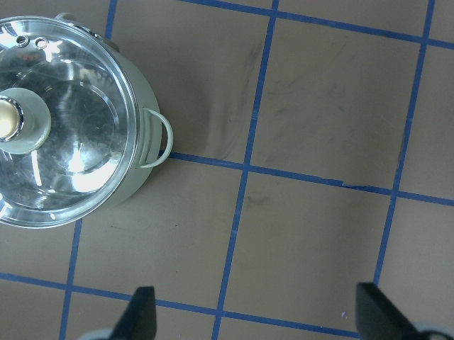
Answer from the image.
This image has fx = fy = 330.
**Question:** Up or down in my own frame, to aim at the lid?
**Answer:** up

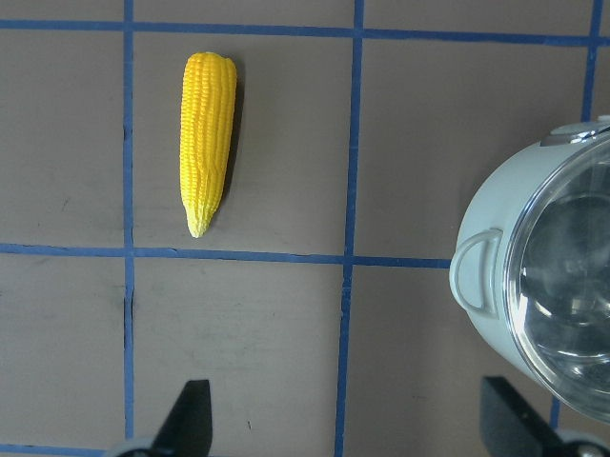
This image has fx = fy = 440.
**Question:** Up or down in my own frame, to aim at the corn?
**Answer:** up

